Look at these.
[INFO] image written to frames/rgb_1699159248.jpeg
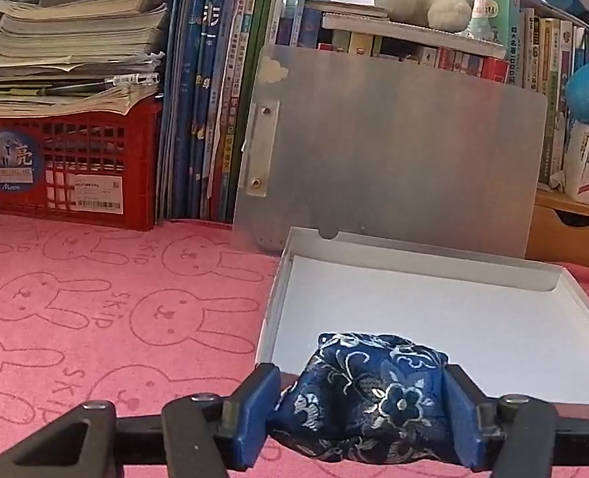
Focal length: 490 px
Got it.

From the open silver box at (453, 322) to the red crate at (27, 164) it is forty-nine centimetres.
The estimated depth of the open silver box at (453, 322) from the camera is forty-two centimetres.
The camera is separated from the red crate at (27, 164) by fifty centimetres.
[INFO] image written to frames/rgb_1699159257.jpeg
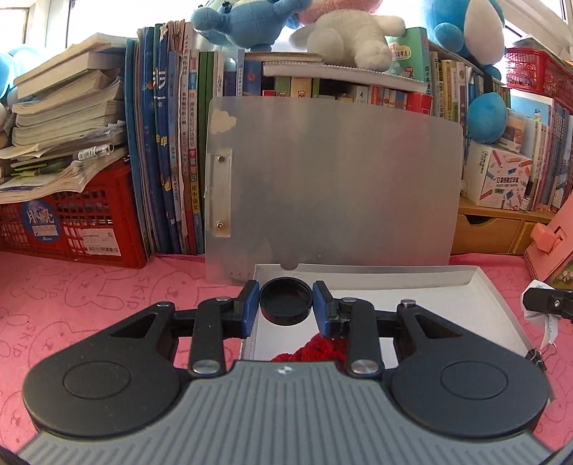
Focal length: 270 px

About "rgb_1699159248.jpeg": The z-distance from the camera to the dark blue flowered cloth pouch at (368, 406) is thirteen centimetres.
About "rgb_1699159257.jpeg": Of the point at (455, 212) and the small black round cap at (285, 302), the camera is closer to the small black round cap at (285, 302).
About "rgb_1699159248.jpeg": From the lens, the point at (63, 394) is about twenty-nine centimetres away.
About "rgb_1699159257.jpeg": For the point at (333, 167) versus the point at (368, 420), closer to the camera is the point at (368, 420).
